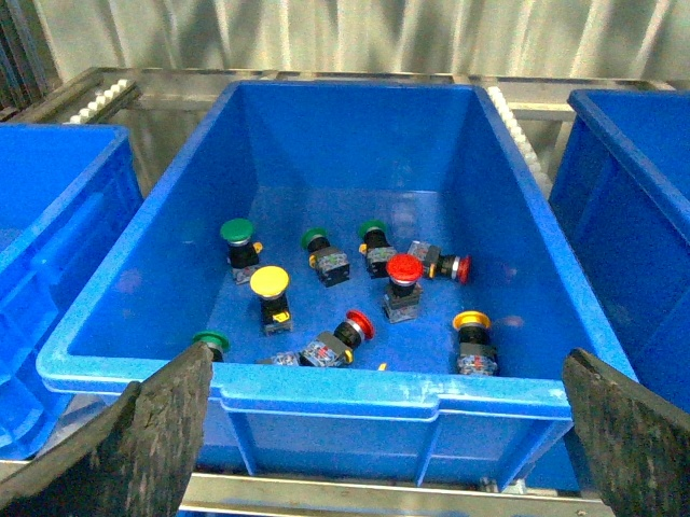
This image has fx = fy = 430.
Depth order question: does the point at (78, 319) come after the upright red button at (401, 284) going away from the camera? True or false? false
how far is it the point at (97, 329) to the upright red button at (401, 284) 29.2 cm
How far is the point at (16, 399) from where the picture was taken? 35.0 cm
